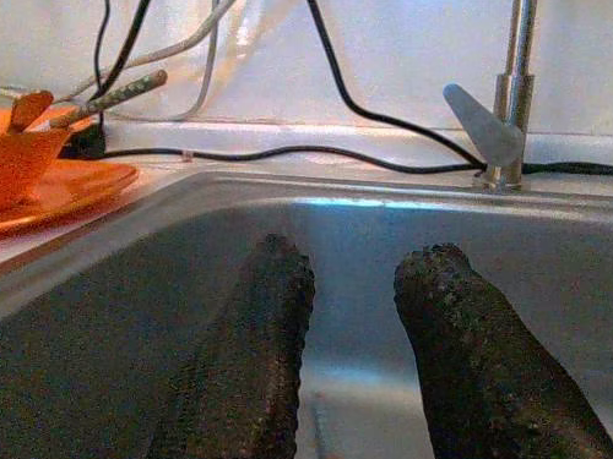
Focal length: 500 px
Operator: camera distance: pixel <189, 238> less than pixel <493, 290>?
a: No b: Yes
Robot: a: No
Operator: Please give distance of pixel <164, 132> from pixel <48, 313>.
a: 24 in b: 11 in c: 3 in d: 5 in
Robot: b: 11 in
Operator: distance camera pixel <22, 102>
a: 5 in b: 11 in
Robot: b: 11 in
Operator: How far does the camera sit from pixel <174, 235>?
a: 27 in b: 14 in c: 53 in
Robot: b: 14 in
Operator: Which of pixel <164, 132> or pixel <48, 313> is the shorter distance from the camera?
a: pixel <164, 132> b: pixel <48, 313>
Robot: b: pixel <48, 313>
Operator: Report the point-to-point distance between pixel <174, 235> and pixel <493, 290>.
a: 16 in b: 11 in
Robot: b: 11 in
Operator: How far is pixel <22, 102> located from pixel <36, 415>?
a: 4 in b: 7 in
Robot: b: 7 in
Operator: At what distance from the camera does pixel <36, 415> appear?
a: 18 in b: 10 in
Robot: b: 10 in
